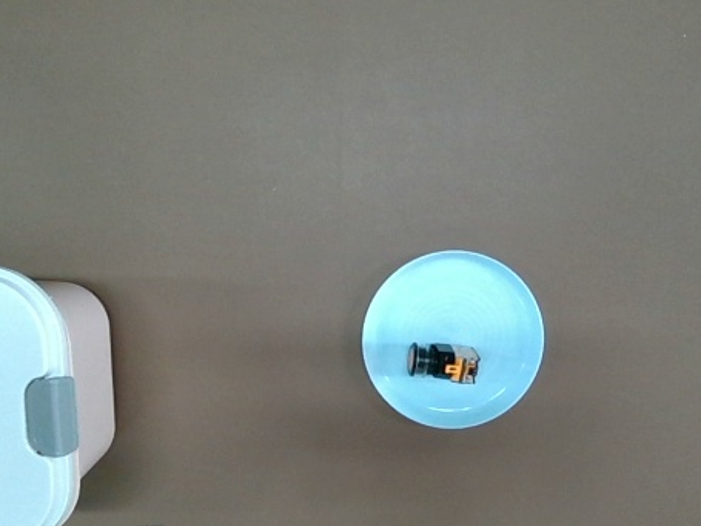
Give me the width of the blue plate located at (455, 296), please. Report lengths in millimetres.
186 millimetres.
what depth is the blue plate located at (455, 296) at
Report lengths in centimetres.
62 centimetres.
